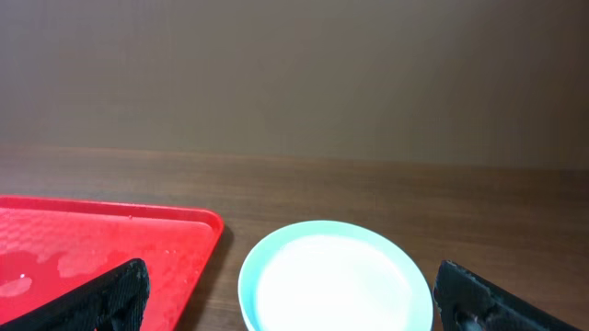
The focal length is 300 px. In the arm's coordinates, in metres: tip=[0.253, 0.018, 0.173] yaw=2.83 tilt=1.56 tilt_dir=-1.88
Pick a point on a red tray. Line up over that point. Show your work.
Red tray: pixel (68, 238)
Spot straight below the gripper: below the picture
Error right in the picture ≈ -0.290 m
Error up in the picture ≈ 0.233 m
Picture right, in the arm's axes = (cos(yaw), sin(yaw)) = (cos(2.83), sin(2.83)) = (-0.952, 0.307)
Picture up, in the arm's axes = (-sin(yaw), cos(yaw)) = (-0.307, -0.952)
Move = error right · picture right + error up · picture up = -0.290 · (-0.952, 0.307) + 0.233 · (-0.307, -0.952) = (0.205, -0.311) m
New position = tip + move = (0.253, 0.018) + (0.205, -0.311) = (0.458, -0.293) m
Distance to move = √(0.205² + (-0.311)²) = 0.372 m
Lined up already (within 0.02 m)? 0.372 ≥ 0.02, so no
